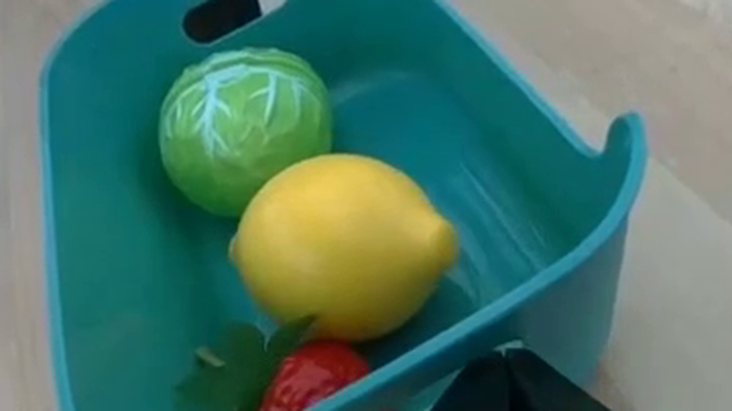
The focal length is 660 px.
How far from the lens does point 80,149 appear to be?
6.83 inches

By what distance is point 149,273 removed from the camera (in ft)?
0.541

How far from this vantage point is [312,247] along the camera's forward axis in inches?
5.44

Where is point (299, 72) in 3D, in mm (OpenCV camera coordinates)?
(-18, -36, 190)

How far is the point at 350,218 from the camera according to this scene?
0.138 metres

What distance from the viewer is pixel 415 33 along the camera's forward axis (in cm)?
20.6

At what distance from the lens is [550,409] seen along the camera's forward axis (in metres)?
0.077

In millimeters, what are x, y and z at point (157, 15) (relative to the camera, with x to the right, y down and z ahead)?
(-58, -53, 200)

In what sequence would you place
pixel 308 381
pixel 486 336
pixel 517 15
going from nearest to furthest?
pixel 486 336 < pixel 308 381 < pixel 517 15

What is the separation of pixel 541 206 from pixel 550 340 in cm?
5.9

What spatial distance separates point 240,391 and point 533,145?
0.083m

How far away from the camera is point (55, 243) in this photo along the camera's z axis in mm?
139

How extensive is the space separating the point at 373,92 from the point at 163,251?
0.087 meters

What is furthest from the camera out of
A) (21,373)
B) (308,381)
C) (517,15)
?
(517,15)

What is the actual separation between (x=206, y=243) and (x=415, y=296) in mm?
77

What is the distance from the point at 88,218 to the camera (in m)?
0.157

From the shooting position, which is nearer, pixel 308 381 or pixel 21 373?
pixel 308 381

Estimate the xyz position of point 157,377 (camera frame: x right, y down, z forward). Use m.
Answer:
(-0.043, 0.036, 0.139)

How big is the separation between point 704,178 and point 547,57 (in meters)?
0.070

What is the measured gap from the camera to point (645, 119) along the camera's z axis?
0.595 ft

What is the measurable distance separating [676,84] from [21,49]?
305 millimetres
